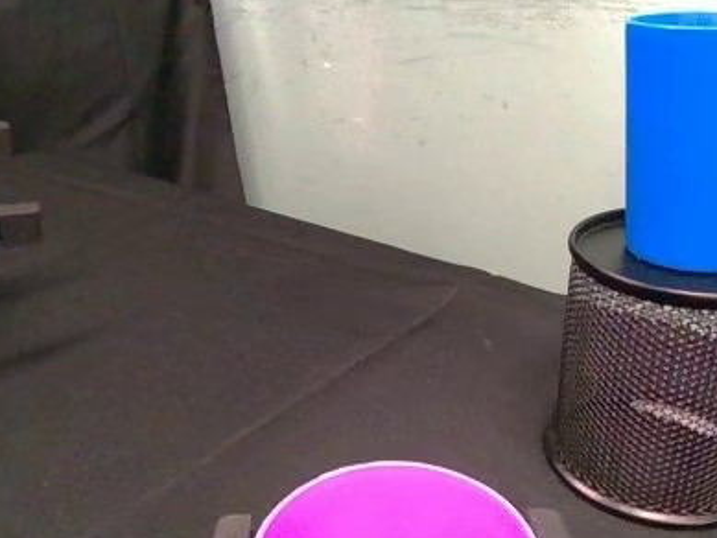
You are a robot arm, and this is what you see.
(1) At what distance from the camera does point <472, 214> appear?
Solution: about 83.6 cm
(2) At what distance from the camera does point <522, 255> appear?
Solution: about 81.3 cm
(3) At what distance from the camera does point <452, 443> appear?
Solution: about 32.3 cm
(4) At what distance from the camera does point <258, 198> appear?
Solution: about 106.6 cm
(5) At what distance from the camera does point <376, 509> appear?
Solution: about 16.3 cm
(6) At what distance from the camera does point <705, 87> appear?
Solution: about 22.6 cm
